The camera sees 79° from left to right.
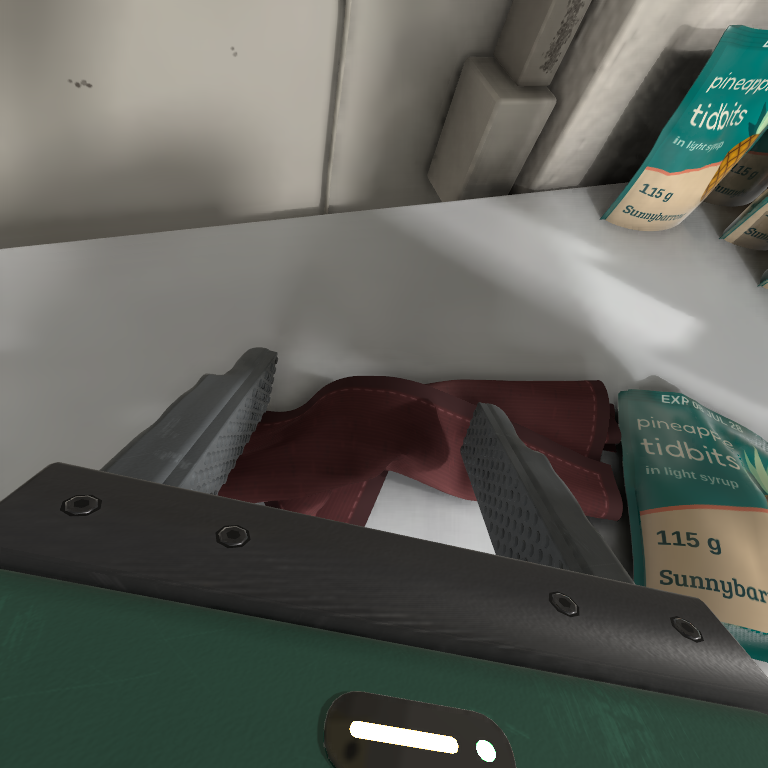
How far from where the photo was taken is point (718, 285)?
0.32 m

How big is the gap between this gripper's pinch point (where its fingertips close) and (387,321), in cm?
7.0

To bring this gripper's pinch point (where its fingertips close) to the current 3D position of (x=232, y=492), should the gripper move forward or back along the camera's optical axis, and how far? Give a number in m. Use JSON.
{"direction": "back", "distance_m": 0.024}

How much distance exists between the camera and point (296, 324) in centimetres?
23.0

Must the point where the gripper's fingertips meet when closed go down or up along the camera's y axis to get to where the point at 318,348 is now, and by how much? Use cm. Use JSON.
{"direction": "up", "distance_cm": 2.5}

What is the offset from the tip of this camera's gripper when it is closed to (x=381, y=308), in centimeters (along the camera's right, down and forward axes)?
(0.3, -4.8, 6.0)

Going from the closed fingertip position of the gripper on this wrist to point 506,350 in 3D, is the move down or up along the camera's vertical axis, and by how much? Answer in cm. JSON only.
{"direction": "up", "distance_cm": 2.6}

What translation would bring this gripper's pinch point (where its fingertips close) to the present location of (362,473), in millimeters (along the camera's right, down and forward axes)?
(-4, 26, -11)

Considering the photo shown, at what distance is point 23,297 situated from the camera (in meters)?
0.21

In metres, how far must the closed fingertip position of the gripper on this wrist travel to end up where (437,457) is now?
0.04

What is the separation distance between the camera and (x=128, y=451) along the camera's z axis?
3.71 inches

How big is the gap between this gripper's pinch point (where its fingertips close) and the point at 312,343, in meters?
0.06

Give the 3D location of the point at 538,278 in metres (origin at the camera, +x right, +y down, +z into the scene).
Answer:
(0.095, -0.065, 0.282)

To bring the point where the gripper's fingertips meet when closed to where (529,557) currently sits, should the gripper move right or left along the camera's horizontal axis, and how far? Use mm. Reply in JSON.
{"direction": "right", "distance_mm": 41}

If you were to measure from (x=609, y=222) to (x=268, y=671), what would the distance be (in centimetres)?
35.7

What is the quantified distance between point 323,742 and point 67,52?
11.72 inches

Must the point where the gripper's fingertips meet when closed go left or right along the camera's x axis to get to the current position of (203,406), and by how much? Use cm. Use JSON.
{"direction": "left", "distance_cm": 4.2}

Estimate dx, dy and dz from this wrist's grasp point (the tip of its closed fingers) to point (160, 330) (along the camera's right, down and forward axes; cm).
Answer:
(-9.9, -3.3, 2.7)

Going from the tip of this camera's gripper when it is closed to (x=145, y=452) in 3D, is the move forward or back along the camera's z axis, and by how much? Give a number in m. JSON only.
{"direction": "back", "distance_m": 0.090}

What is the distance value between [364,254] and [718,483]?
0.21m
